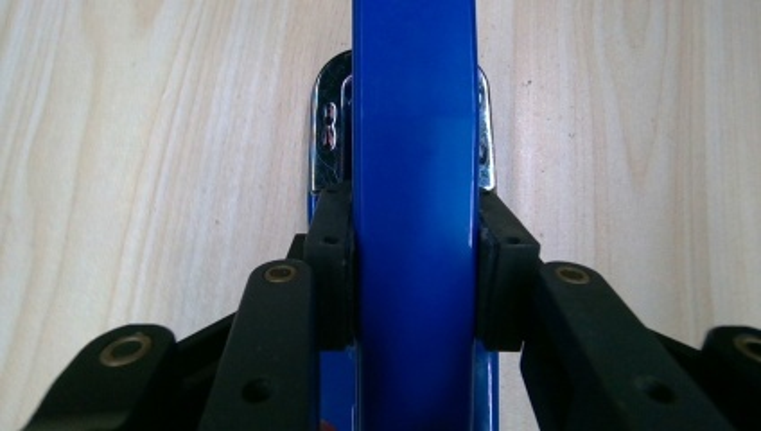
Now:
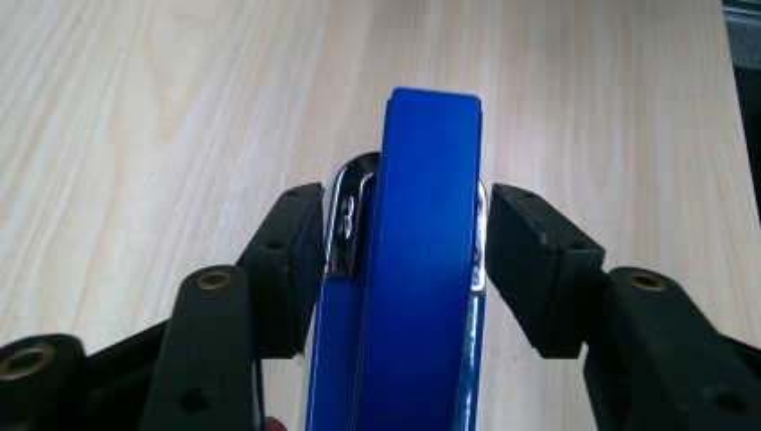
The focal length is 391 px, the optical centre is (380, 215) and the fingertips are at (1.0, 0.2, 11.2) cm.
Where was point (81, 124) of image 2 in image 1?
[51, 14]
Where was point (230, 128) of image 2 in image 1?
[215, 8]
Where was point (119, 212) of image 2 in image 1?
[103, 107]
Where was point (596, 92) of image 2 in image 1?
out of view
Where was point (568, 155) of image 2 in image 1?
[598, 13]
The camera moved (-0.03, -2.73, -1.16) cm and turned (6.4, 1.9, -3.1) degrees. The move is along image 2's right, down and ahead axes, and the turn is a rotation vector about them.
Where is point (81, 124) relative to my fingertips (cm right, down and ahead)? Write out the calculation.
Same point in image 1: (51, 14)
Lens distortion: small
With the camera's turn undone = (51, 14) rotated by (-6.4, -1.9, 3.1) degrees = (56, 45)
Parallax in y = 45 − 124 = -79 px
Pixels from centre = 45 − 215 = -170 px
Depth = (focal length × move down − pixels from centre × move ahead) / parallax = (391 × (-2.73) − (-170) × (-1.16)) / (-79) = (-1067.43 − 197.2) / (-79) = -1264.63 / (-79) = 16.0 cm
Right of the camera ≈ -12.4 cm
Down from the camera ≈ -3.8 cm
From the fingertips = (right, down, depth) − fingertips = (-12.4, -3.8, 16.0) − (1.0, 0.2, 11.2) = (-13.4, -4.0, 4.8) cm
Is that point where the fingertips would close? no
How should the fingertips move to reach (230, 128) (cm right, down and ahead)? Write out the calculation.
Same point in image 1: (215, 8)
Lens distortion: small
With the camera's turn undone = (215, 8) rotated by (-6.4, -1.9, 3.1) degrees = (218, 50)
Parallax in y = 50 − 128 = -78 px
Pixels from centre = 50 − 215 = -165 px
Depth = (focal length × move down − pixels from centre × move ahead) / parallax = (391 × (-2.73) − (-165) × (-1.16)) / (-78) = (-1067.43 − 191.4) / (-78) = -1258.83 / (-78) = 16.1 cm
Right of the camera = (x − centre x) × depth / focal length = (230 − 380) × 16.1 / 391 = -6.2 cm
Down from the camera = (y − centre y) × depth / focal length = (128 − 215) × 16.1 / 391 = -3.6 cm
From the fingertips = (right, down, depth) − fingertips = (-6.2, -3.6, 16.1) − (1.0, 0.2, 11.2) = (-7.2, -3.8, 4.9) cm
Is that point where the fingertips would close? no
